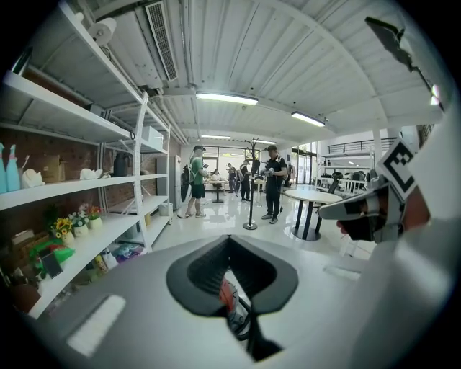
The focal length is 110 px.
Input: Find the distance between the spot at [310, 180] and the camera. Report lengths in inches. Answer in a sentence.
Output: The depth of the spot at [310, 180] is 200.3 inches.
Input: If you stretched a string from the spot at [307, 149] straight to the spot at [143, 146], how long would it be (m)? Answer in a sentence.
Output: The spot at [307, 149] and the spot at [143, 146] are 6.482 metres apart.
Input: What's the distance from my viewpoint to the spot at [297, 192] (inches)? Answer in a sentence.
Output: From where the picture was taken, the spot at [297, 192] is about 70.6 inches away.
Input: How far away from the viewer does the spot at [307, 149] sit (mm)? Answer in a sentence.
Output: Relative to the camera, the spot at [307, 149] sits at a depth of 4866 millimetres.
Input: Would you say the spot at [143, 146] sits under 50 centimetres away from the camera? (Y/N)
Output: N.
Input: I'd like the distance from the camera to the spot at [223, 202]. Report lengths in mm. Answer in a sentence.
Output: The spot at [223, 202] lies at roughly 3720 millimetres from the camera.
